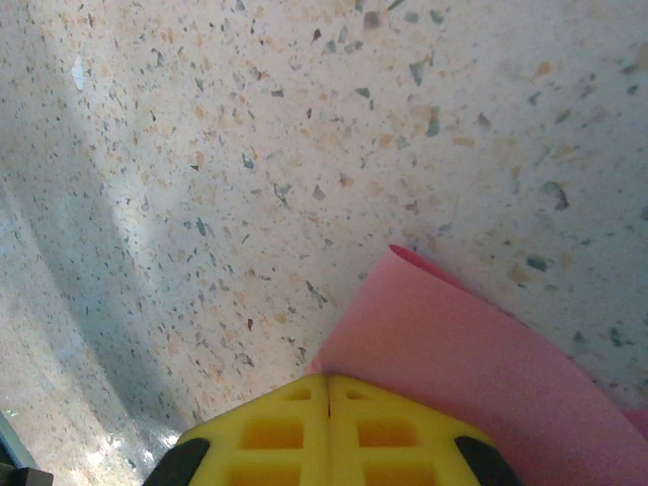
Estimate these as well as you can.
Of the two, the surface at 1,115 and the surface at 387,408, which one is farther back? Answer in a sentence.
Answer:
Looking at the surface at 1,115 and the surface at 387,408, the one further back is the surface at 1,115.
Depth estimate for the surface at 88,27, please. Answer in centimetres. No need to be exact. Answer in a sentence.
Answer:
The camera sees the surface at 88,27 at a depth of 12 cm.
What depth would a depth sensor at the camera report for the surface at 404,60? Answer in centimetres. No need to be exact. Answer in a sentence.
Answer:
The surface at 404,60 sits 7 cm from the camera.
